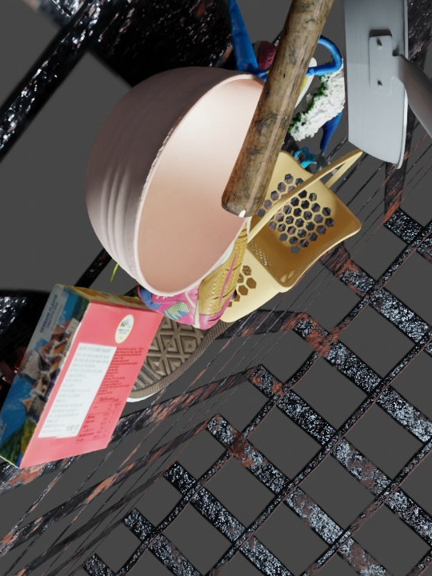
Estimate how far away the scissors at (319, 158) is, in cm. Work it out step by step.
Edges: (296, 159), (342, 115)
Real span parallel to the image plane ≈ 7.3 cm
Apparent span = sqrt((342 - 296)^2 + (159 - 115)^2) = 64 px
Focal length ≈ 730 px
Depth = focal length * real span / apparent span = 730 * 7.3 / 64 = 83.3 cm
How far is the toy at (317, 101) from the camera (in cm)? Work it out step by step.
Edges: (288, 133), (345, 83)
Real span parallel to the image plane ≈ 7.9 cm
Apparent span = sqrt((345 - 288)^2 + (133 - 83)^2) = 76 px
Depth = focal length * real span / apparent span = 730 * 7.9 / 76 = 75.9 cm
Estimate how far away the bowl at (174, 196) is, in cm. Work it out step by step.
Edges: (175, 68), (175, 294)
Real span parallel to the image plane ≈ 14.5 cm
Apparent span = 294 - 68 = 226 px
Depth = focal length * real span / apparent span = 730 * 14.5 / 226 = 46.8 cm
